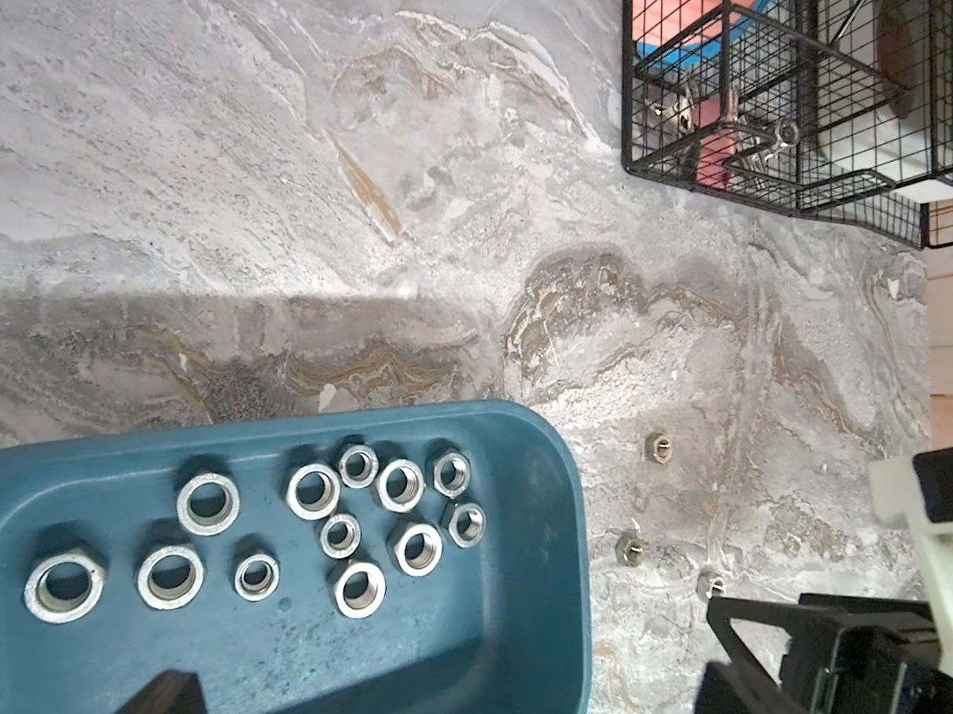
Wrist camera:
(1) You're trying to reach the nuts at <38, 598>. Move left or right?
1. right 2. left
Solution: 2.
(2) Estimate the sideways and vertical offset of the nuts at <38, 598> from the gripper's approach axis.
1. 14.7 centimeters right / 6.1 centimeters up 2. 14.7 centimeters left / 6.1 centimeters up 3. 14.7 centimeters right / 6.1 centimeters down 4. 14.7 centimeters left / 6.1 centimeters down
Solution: 4.
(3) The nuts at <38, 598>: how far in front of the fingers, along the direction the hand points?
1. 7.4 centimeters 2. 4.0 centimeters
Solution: 1.
